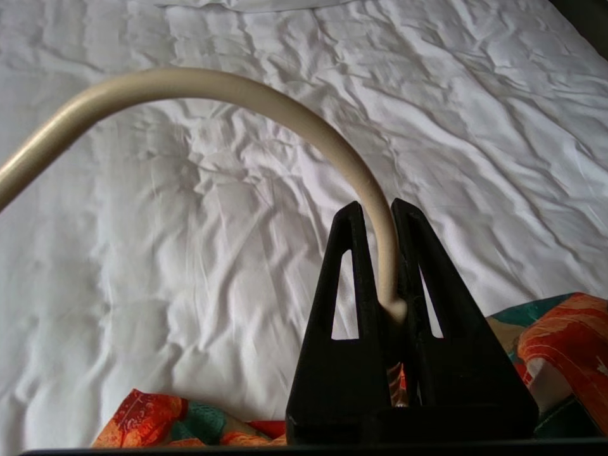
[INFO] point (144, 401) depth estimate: 365 mm
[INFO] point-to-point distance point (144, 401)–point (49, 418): 98 mm
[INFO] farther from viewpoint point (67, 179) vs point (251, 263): point (67, 179)
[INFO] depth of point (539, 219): 472 mm
